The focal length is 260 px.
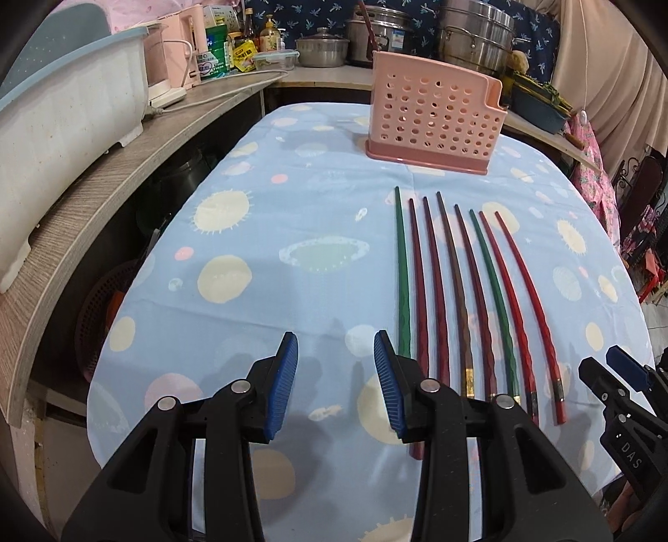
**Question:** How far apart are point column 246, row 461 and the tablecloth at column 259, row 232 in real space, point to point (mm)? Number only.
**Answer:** 203

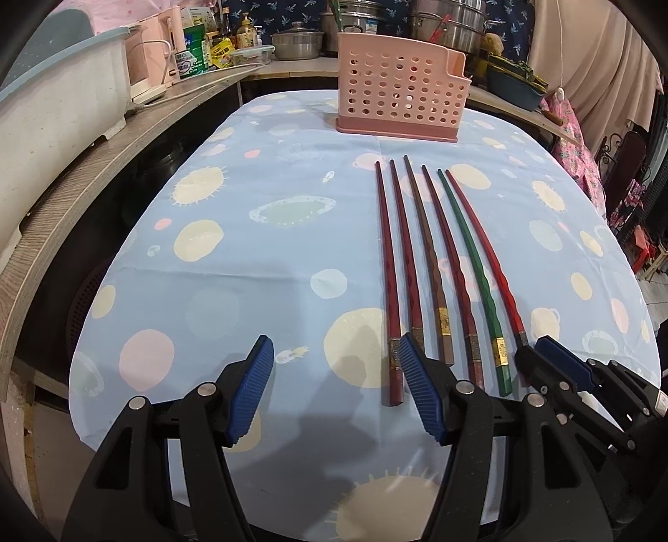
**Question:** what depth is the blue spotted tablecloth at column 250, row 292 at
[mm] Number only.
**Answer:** 168

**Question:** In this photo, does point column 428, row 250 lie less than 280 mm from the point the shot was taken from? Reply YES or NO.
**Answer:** YES

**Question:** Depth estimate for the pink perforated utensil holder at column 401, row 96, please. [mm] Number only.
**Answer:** 271

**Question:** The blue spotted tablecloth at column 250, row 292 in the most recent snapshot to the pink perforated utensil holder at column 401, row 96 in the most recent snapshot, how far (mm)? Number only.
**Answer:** 300

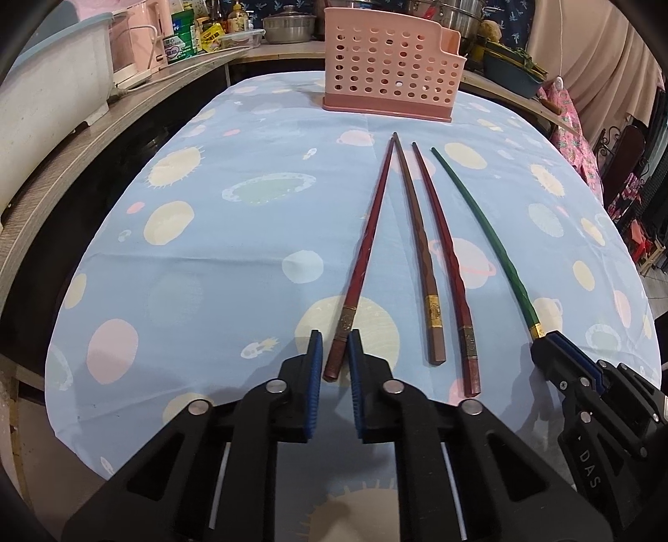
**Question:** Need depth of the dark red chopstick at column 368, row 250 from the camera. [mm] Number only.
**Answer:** 159

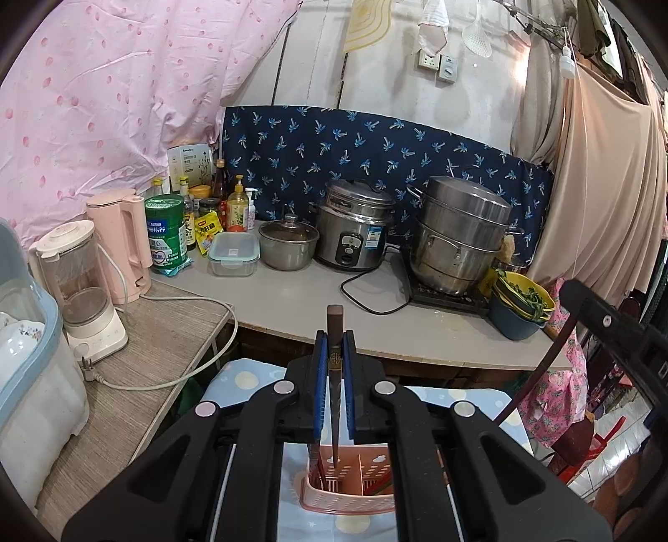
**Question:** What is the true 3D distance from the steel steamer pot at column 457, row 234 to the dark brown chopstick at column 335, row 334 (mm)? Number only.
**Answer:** 624

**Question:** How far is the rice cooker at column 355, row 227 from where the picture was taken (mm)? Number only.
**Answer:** 744

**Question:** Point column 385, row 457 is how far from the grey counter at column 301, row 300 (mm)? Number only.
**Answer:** 454

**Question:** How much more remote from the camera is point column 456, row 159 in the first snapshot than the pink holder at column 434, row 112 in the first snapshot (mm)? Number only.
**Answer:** 48

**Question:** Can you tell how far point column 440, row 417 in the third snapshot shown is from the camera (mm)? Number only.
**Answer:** 66

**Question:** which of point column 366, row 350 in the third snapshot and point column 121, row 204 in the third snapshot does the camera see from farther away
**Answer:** point column 121, row 204 in the third snapshot

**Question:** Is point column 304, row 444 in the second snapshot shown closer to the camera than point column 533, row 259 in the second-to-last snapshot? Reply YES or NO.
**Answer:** YES

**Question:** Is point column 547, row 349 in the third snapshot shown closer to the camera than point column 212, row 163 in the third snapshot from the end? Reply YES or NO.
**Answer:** YES

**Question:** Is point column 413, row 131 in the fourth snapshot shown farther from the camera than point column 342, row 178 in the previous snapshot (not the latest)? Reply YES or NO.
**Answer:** YES

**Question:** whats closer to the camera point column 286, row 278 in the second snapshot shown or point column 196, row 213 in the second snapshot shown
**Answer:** point column 286, row 278 in the second snapshot shown

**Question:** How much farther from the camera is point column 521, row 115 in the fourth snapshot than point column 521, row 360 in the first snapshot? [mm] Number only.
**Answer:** 618

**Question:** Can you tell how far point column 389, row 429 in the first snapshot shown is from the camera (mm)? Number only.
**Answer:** 132

